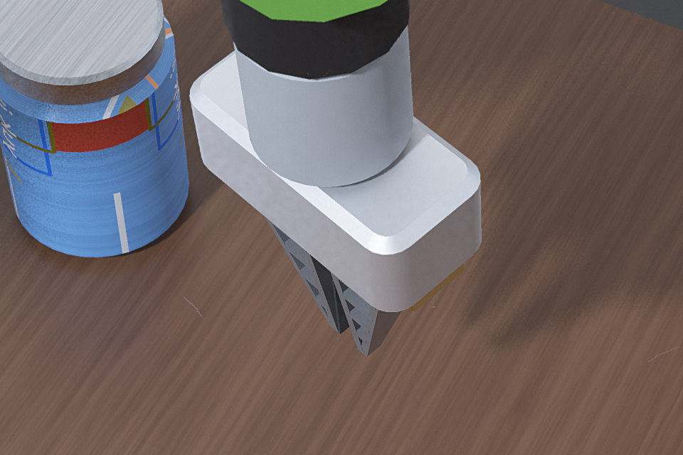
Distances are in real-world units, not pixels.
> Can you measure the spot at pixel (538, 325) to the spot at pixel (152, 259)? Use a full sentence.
Measured in 3D, the distance from the spot at pixel (538, 325) to the spot at pixel (152, 259) is 15.8 cm.
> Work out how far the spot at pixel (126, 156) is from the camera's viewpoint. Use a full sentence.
Measured from the camera, the spot at pixel (126, 156) is 80.0 cm away.
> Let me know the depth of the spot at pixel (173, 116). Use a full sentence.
The range from the camera to the spot at pixel (173, 116) is 81.4 cm.
